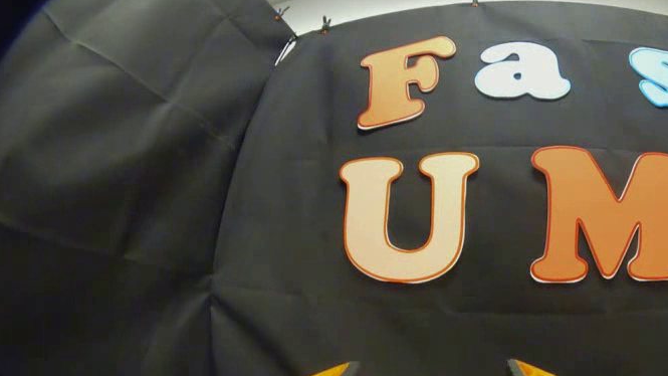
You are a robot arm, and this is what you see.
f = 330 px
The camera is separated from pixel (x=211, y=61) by 81.5 centimeters.
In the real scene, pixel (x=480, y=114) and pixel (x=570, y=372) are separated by 64.0 centimeters, point to point.
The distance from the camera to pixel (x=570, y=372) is 38.2 centimeters.
